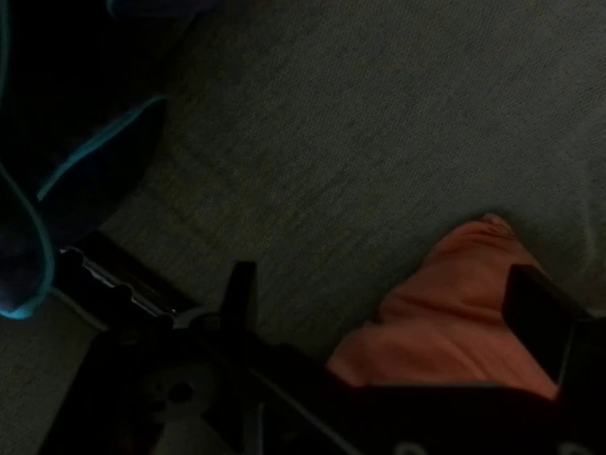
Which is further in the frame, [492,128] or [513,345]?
[492,128]

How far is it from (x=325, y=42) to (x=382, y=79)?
0.168 ft

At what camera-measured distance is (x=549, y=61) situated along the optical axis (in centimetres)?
34.9

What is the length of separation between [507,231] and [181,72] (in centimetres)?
28.6

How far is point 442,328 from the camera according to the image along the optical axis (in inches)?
12.13

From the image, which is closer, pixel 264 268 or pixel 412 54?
pixel 412 54

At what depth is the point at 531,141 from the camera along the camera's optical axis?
37.0 centimetres

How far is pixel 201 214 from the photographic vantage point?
38.8 cm

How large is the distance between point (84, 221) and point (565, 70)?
0.358 metres

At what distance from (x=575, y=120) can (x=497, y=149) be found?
0.061 m

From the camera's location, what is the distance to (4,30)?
0.137 m

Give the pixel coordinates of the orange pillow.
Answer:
[465,303]

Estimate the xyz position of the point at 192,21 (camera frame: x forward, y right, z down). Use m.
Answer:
(0.338, -0.081, -0.151)

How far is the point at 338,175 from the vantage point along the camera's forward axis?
1.240 ft

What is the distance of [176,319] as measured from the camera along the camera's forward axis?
0.400 m

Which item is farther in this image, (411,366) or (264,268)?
(264,268)

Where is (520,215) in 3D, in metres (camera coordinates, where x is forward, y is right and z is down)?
(0.391, 0.181, -0.010)

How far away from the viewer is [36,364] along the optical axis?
329 millimetres
